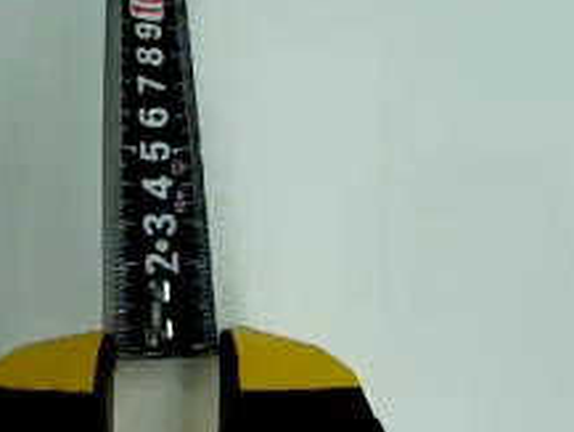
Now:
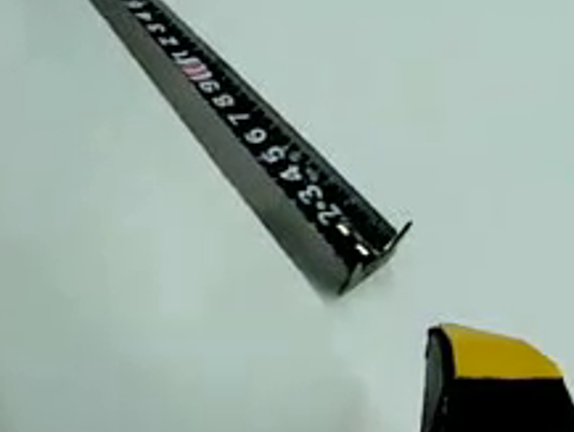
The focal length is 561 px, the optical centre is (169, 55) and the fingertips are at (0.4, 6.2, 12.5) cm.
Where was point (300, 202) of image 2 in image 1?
[138, 228]
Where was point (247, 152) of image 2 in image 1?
[122, 135]
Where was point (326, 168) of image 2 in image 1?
[199, 205]
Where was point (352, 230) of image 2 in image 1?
[171, 299]
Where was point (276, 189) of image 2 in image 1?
[121, 198]
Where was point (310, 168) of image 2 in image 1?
[184, 192]
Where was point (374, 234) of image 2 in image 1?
[192, 320]
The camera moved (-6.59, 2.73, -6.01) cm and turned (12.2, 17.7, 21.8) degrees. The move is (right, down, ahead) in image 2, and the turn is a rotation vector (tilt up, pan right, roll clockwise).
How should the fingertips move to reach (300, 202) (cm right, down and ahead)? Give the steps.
Match in image 1: (138, 228)
Lens distortion: small
Without the rotation = (138, 228) rotated by (-12.2, -17.7, -21.8) degrees = (51, 416)
Disparity in x = 51 - 300 = -249 px
Pixels from centre = 51 - 169 = -118 px
Depth = (focal length * move right - pixels from centre * move ahead) / disparity = (561 * (-6.59) - (-118) * (-6.01)) / (-249) = (-3696.99 - 709.18) / (-249) = -4406.17 / (-249) = 17.7 cm
Right of the camera ≈ 4.3 cm
Down from the camera ≈ 4.8 cm
From the fingertips = (right, down, depth) - fingertips = (4.3, 4.8, 17.7) - (0.4, 6.2, 12.5) = (3.9, -1.4, 5.2) cm
Would closing now pinch that exact spot? no
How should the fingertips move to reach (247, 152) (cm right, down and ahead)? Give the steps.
Match in image 1: (122, 135)
Lens distortion: small
Without the rotation = (122, 135) rotated by (-12.2, -17.7, -21.8) degrees = (-4, 320)
Disparity in x = -4 - 247 = -251 px
Pixels from centre = -4 - 169 = -173 px
Depth = (focal length * move right - pixels from centre * move ahead) / disparity = (561 * (-6.59) - (-173) * (-6.01)) / (-251) = (-3696.99 - 1039.73) / (-251) = -4736.72 / (-251) = 18.9 cm
Right of the camera = (x - centre x) * depth / focal length = (247 - 169) * 18.9 / 561 = 2.6 cm
Down from the camera = (y - centre y) * depth / focal length = (152 - 55) * 18.9 / 561 = 3.3 cm
From the fingertips = (right, down, depth) - fingertips = (2.6, 3.3, 18.9) - (0.4, 6.2, 12.5) = (2.2, -2.9, 6.4) cm
Would closing now pinch that exact spot? no
